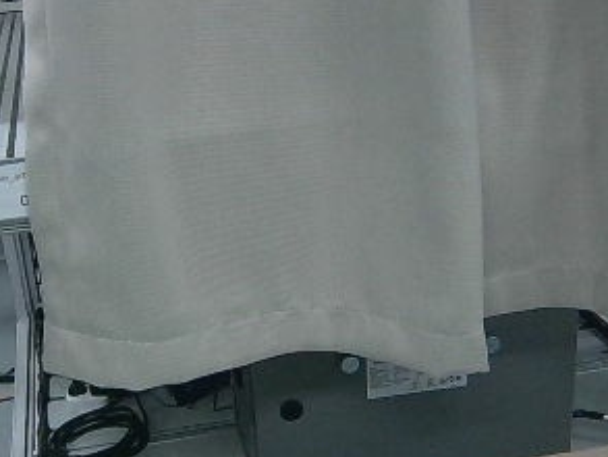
(1) Check whether the distance from the camera to point column 245, row 239 exceeds 60 cm.
Solution: Yes.
(2) Along the viewing direction, how far away is point column 540, row 75? In centimetres, please.
Solution: Around 94.3 cm.
(3) What's the distance between point column 94, row 223 and point column 517, row 408? In centimetres, please.
Solution: Around 71.8 cm.
(4) Ranking point column 517, row 408 and point column 94, row 223 by distance from the camera, which comes out farther?
Solution: Point column 517, row 408.
(5) What depth would a depth sensor at the camera report for point column 90, row 227? In centimetres, please.
Solution: Around 86.2 cm.
(6) distance from camera to point column 125, row 320? In centimetres, please.
Solution: Around 89.5 cm.
